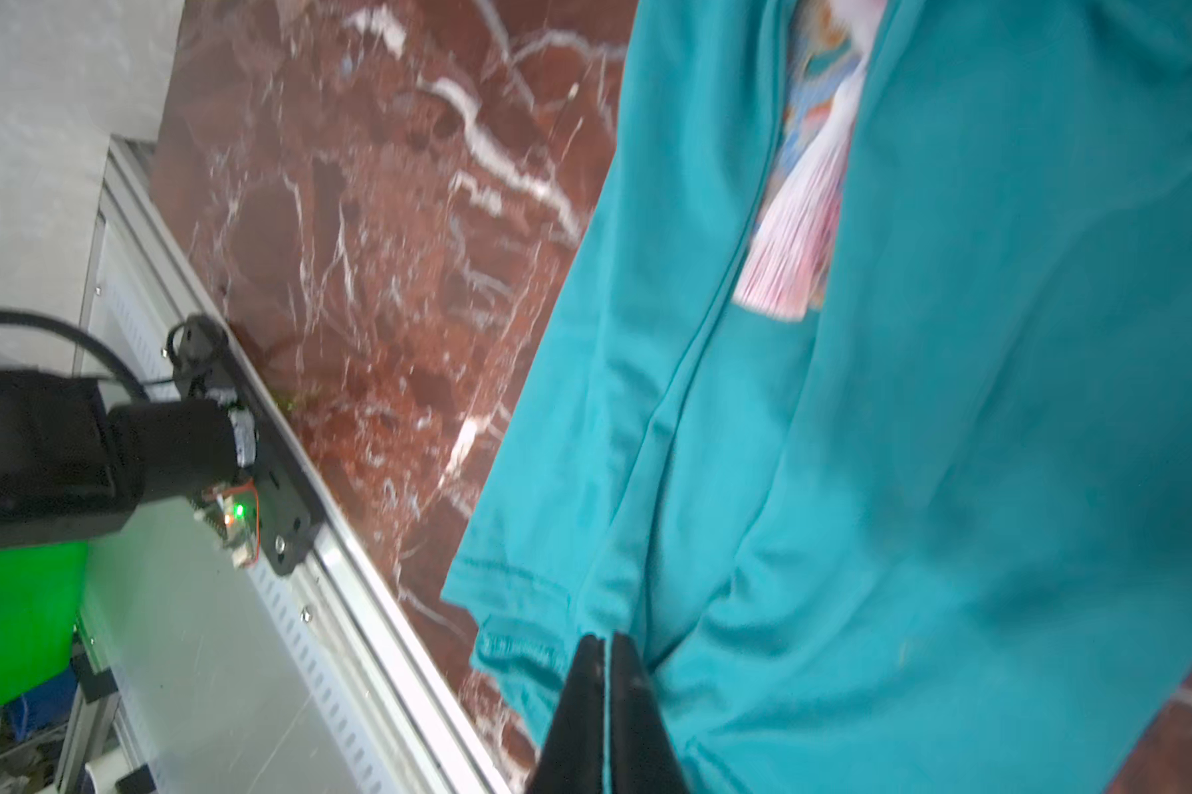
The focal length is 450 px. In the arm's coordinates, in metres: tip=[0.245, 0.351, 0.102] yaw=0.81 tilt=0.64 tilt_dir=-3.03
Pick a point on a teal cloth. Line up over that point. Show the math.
Teal cloth: at (903, 515)
Going straight down, the gripper lands at: (714, 520)
Error right in the picture ≈ 0.061 m
Error up in the picture ≈ 0.013 m
Picture right, in the arm's axes = (cos(yaw), sin(yaw)) = (cos(0.81), sin(0.81)) = (0.689, 0.724)
Picture up, in the arm's axes = (-sin(yaw), cos(yaw)) = (-0.724, 0.689)
Move = error right × picture right + error up × picture up = 0.061 × (0.689, 0.724) + 0.013 × (-0.724, 0.689) = (0.033, 0.053) m
New position = tip + move = (0.245, 0.351) + (0.033, 0.053) = (0.278, 0.404) m
Length of the move = √(0.033² + 0.053²) = 0.062 m
Lined up to begin with (within 0.02 m)? 0.062 ≥ 0.02, so no
